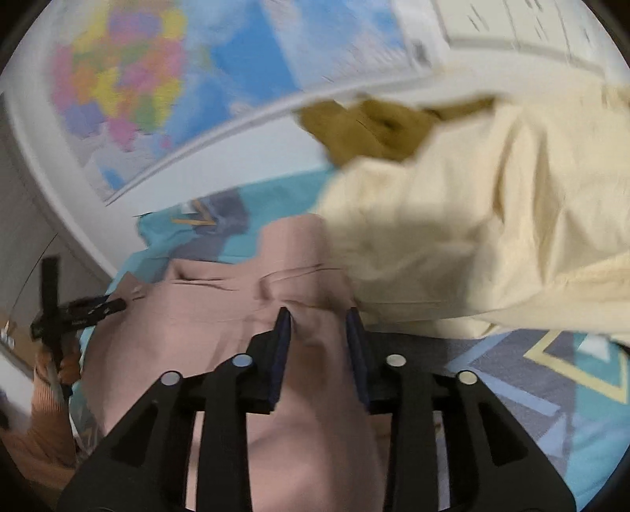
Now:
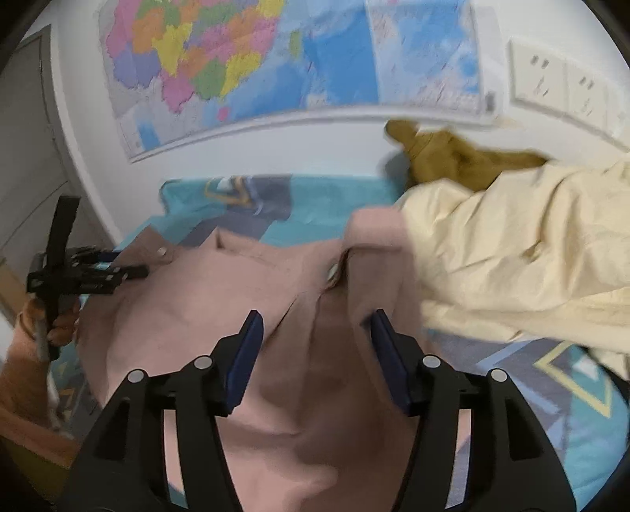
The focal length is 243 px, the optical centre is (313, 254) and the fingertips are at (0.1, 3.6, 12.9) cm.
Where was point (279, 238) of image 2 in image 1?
[234, 254]
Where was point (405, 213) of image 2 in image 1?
[321, 209]
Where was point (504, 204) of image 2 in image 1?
[441, 172]
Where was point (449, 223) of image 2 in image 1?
[375, 208]
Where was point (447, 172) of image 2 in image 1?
[369, 147]
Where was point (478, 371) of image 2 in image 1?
[447, 373]
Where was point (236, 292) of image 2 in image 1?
[199, 317]
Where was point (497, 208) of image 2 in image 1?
[432, 178]
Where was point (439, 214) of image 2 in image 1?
[362, 201]
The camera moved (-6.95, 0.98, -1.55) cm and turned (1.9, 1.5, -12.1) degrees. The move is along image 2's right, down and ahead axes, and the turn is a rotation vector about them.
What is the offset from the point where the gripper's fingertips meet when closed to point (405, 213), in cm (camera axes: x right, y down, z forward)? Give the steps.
Same point in image 1: (321, 209)
Lens distortion: too large to triangulate
Depth ≈ 18.5 cm
Right of the camera ≈ 7.5 cm
Down from the camera ≈ -3.4 cm
From the fingertips = (right, down, depth) - fingertips = (7.5, -3.4, 18.5) - (0.1, 3.6, 12.9) = (7.4, -7.0, 5.6) cm
Between the fingers? no
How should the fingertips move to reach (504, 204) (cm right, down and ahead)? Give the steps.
Same point in image 1: (441, 172)
Lens distortion: too large to triangulate
Depth ≈ 14.6 cm
Right of the camera ≈ 15.2 cm
Down from the camera ≈ -4.0 cm
From the fingertips = (right, down, depth) - fingertips = (15.2, -4.0, 14.6) - (0.1, 3.6, 12.9) = (15.1, -7.6, 1.7) cm
Between the fingers? no
